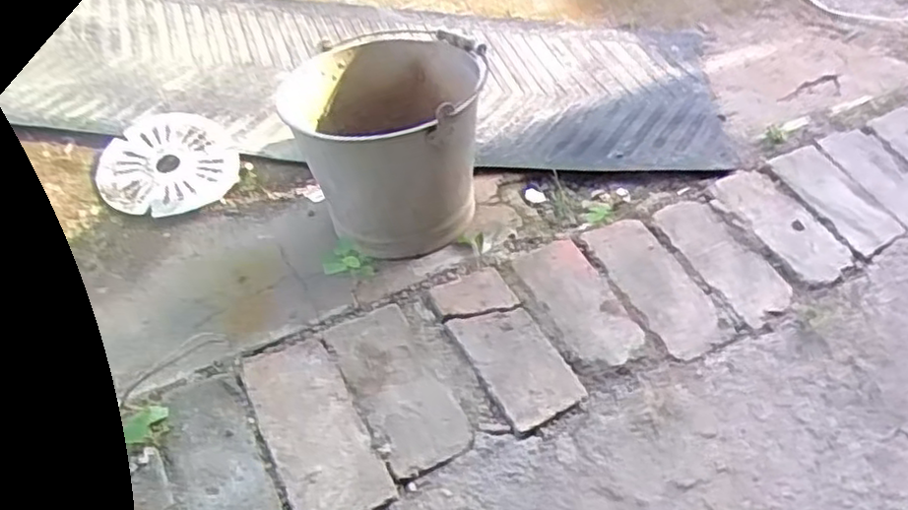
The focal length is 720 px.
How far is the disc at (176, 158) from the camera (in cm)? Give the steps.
Edge pixels: (95, 166), (240, 165)
Actual size ≈ 26.0 cm
Size in the image = sqrt((240 - 95)^2 + (166 - 165)^2) = 145 px
Depth = focal length * actual size / size in the image = 720 * 26.0 / 145 = 129.1 cm
